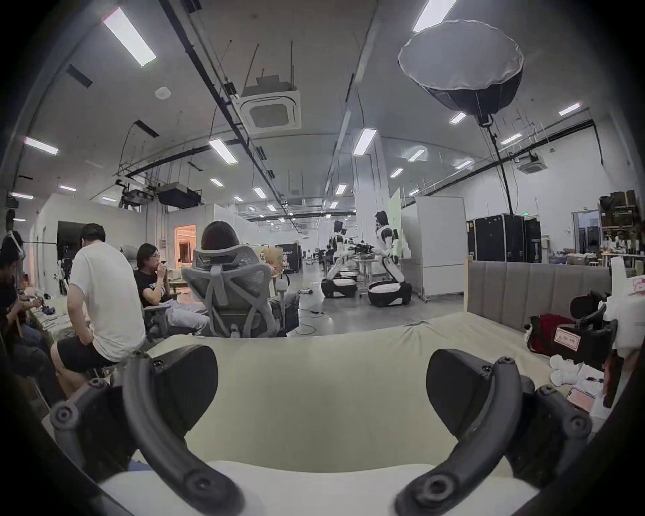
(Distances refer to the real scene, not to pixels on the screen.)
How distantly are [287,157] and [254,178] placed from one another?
156.2 centimetres

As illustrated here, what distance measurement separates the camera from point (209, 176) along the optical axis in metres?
6.489

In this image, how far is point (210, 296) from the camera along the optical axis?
3.009 ft

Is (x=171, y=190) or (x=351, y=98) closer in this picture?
(x=351, y=98)

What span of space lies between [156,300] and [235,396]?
1.052 metres

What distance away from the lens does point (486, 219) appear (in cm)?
311.4

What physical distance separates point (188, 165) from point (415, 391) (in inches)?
332.38

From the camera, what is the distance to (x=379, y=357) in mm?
732

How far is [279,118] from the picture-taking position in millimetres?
2588

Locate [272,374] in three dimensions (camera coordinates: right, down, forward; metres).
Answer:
(-0.201, 0.461, 0.658)

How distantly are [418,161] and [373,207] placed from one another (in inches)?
125.03

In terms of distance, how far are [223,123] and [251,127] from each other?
189.5 cm

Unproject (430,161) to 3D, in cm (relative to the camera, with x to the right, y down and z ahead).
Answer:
(436.8, -395.3, 633.5)

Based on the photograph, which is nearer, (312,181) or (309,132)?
(309,132)

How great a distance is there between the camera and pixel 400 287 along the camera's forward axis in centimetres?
280.8

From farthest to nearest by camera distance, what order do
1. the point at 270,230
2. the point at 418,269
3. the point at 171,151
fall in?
the point at 270,230 → the point at 171,151 → the point at 418,269

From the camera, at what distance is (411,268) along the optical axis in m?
3.383

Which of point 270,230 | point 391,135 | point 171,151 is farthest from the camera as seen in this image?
point 270,230

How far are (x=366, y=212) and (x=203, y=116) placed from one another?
18.265 ft

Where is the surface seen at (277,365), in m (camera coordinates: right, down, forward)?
(-0.195, 0.458, 0.724)

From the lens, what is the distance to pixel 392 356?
0.726 meters

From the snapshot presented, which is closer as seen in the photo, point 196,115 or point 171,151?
point 196,115

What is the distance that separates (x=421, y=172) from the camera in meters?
6.717
